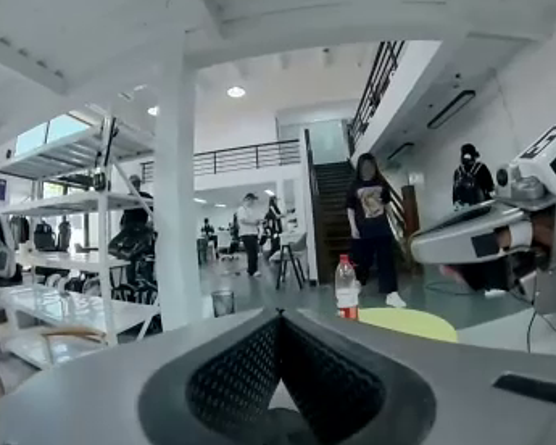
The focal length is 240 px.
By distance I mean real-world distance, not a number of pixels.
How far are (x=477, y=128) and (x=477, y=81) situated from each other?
2.293ft

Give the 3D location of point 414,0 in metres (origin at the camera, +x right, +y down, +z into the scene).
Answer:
(1.139, -1.790, 1.335)

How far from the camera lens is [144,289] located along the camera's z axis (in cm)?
215.5

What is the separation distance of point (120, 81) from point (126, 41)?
0.380 m

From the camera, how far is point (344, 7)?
145.7 cm

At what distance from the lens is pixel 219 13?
147.1cm

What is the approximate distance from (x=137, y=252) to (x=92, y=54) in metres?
1.974

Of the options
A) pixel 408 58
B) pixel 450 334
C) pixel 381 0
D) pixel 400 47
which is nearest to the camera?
pixel 450 334

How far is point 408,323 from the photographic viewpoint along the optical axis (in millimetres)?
915

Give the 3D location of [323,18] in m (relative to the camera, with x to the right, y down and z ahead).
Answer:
(0.352, -1.587, 1.487)

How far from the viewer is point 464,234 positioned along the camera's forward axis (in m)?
0.181

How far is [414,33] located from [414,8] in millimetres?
215

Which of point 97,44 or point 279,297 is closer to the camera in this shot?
point 97,44

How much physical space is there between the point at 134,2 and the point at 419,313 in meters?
2.674

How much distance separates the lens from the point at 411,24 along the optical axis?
139.2 centimetres

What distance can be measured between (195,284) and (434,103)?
4.123 metres

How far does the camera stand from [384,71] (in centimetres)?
335.6

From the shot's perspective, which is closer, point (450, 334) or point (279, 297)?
point (450, 334)

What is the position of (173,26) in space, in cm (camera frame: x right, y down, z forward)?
(-90.5, -161.5, 155.9)

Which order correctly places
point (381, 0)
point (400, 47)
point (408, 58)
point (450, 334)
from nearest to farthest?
point (450, 334) → point (381, 0) → point (408, 58) → point (400, 47)

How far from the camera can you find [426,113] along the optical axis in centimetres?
347.1

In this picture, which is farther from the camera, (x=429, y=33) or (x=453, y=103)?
(x=453, y=103)

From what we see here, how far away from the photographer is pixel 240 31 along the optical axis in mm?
1581
